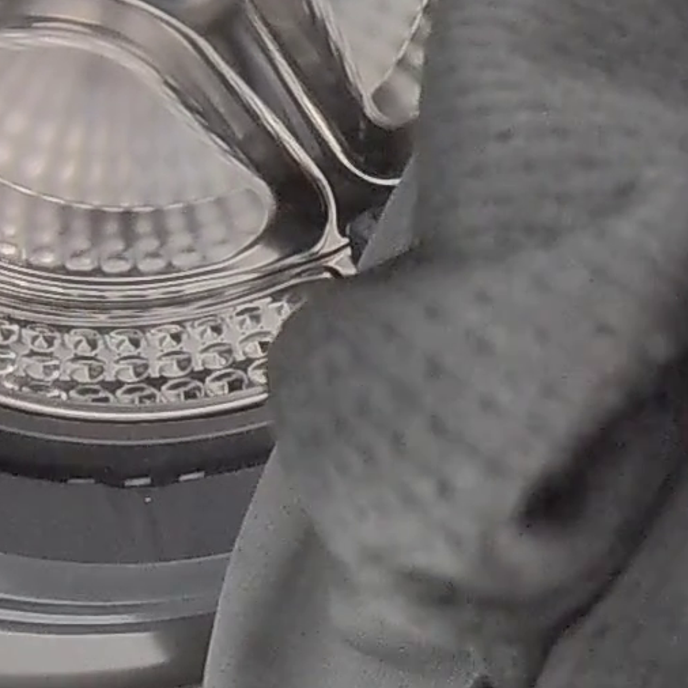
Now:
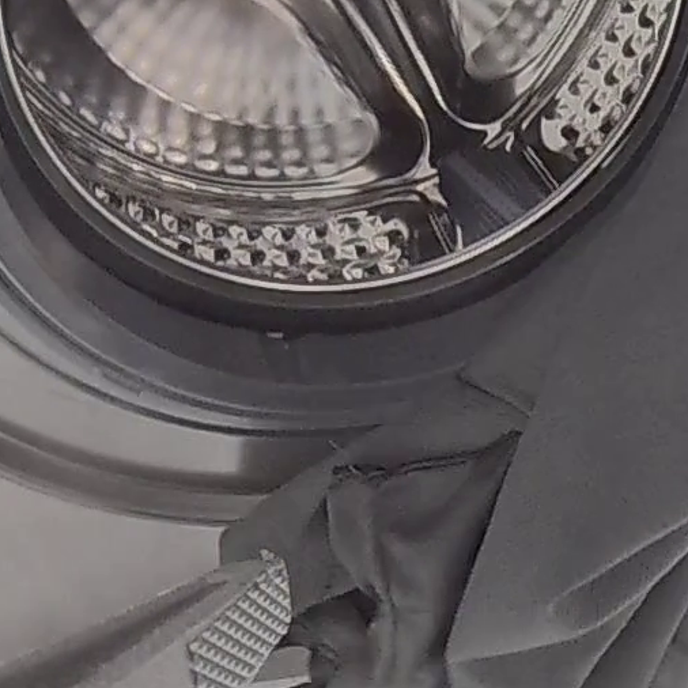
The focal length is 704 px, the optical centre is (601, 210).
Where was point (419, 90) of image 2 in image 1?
[313, 146]
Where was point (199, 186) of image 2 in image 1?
[67, 291]
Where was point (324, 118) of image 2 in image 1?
[211, 193]
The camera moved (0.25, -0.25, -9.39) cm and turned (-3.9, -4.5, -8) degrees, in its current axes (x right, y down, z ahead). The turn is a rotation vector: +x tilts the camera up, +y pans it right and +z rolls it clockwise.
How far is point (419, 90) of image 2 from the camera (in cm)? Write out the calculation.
In image 1: (313, 146)
Lens distortion: too large to triangulate
Depth by eye ~ 55.8 cm
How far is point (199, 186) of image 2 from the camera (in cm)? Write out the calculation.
In image 1: (67, 291)
Lens distortion: too large to triangulate
Depth by eye ~ 48.1 cm
